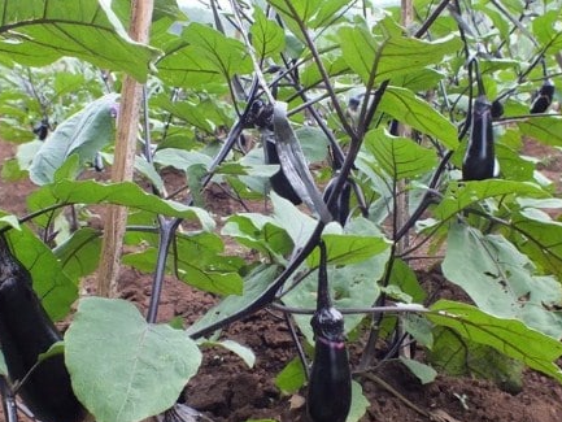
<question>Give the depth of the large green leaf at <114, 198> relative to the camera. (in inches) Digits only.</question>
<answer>34.7</answer>
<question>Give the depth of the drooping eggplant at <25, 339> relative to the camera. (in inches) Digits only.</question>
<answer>35.5</answer>
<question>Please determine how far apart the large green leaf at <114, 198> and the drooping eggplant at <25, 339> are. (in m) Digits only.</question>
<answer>0.150</answer>
